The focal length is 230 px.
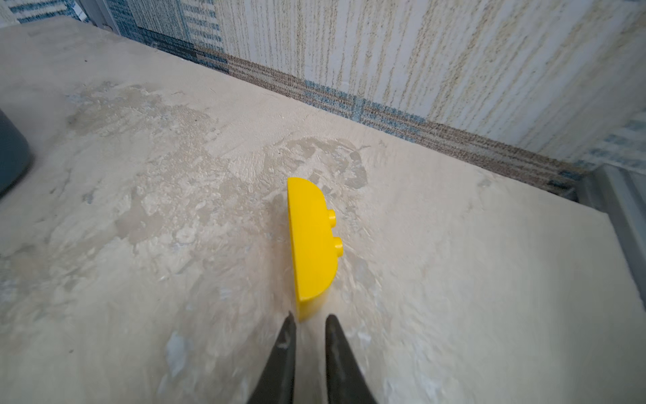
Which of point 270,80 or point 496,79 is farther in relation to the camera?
point 270,80

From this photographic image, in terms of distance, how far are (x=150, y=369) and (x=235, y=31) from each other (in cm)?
34.7

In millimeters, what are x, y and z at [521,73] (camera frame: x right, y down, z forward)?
(179, -96, 191)

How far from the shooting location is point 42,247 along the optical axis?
12.8 centimetres

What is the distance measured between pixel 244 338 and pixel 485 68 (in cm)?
26.8

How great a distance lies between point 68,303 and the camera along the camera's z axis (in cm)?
11.2

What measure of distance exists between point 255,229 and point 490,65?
237 millimetres

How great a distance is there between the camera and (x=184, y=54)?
0.379 metres

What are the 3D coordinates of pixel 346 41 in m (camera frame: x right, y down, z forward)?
(0.039, -0.155, 0.243)

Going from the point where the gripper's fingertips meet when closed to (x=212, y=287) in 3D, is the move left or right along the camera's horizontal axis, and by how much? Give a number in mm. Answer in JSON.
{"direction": "left", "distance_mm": 51}

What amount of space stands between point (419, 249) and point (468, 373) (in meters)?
0.058

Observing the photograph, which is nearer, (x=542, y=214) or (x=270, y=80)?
(x=542, y=214)

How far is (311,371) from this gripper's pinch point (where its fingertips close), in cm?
2.4

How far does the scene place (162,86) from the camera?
0.798ft

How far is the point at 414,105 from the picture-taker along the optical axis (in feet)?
0.821

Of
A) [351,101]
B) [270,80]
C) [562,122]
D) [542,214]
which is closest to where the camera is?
[542,214]

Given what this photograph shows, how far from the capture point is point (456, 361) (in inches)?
4.17

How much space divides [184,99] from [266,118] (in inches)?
3.50

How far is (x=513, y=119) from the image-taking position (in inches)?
8.43

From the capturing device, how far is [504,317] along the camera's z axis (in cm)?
11.9

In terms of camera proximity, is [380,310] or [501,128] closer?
[380,310]

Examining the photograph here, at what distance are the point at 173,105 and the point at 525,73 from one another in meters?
0.317

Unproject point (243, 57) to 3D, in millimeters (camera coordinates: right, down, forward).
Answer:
(-96, -185, 325)

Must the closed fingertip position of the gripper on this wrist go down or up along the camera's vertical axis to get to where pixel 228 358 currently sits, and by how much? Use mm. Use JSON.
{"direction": "down", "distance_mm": 18}

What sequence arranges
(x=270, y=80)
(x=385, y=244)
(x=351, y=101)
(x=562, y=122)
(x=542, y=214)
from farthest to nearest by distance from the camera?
(x=270, y=80) → (x=351, y=101) → (x=562, y=122) → (x=542, y=214) → (x=385, y=244)

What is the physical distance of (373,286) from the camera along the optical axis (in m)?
0.125

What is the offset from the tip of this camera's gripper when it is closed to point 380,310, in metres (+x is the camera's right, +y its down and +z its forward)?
(0.037, 0.005, 0.024)
